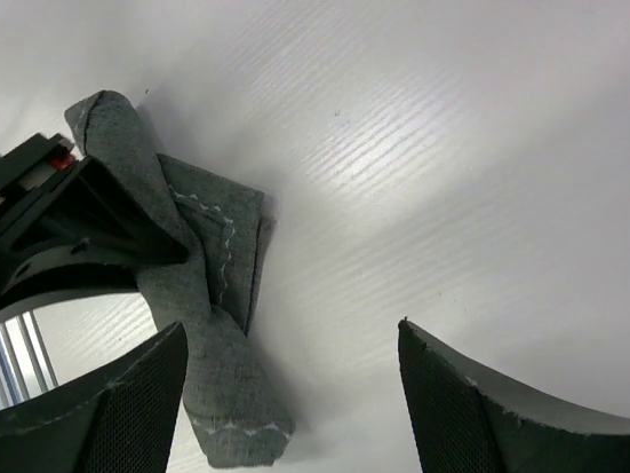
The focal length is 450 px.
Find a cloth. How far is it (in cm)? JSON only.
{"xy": [244, 428], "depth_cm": 24.5}
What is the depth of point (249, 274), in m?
0.27
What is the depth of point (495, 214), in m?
0.20
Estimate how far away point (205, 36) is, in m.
0.28
